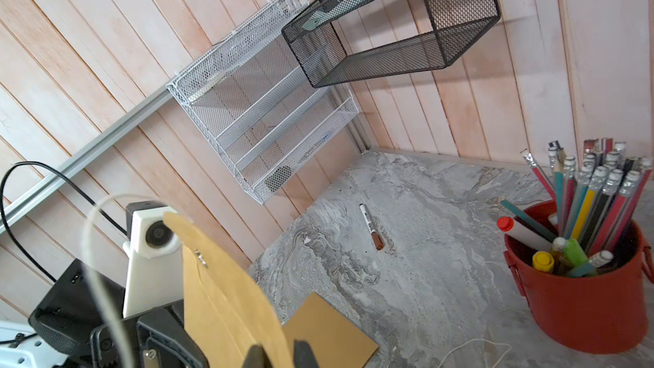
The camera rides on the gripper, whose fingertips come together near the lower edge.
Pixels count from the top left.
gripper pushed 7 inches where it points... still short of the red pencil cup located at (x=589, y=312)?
no
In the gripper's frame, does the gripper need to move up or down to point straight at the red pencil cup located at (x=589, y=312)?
down
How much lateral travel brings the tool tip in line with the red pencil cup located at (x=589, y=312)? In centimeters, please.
right: 28.3 centimeters
